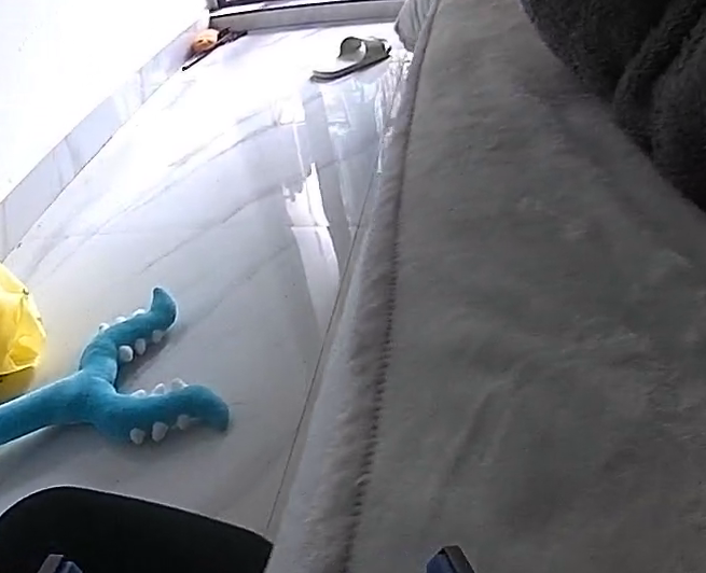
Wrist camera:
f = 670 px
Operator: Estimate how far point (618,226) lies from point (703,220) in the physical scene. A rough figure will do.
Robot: Just about 4 centimetres.
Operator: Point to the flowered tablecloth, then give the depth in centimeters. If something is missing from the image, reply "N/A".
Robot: N/A
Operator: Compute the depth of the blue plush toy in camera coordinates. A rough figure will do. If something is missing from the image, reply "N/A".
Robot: The blue plush toy sits about 78 centimetres away.
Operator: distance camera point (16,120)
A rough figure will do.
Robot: Approximately 124 centimetres.
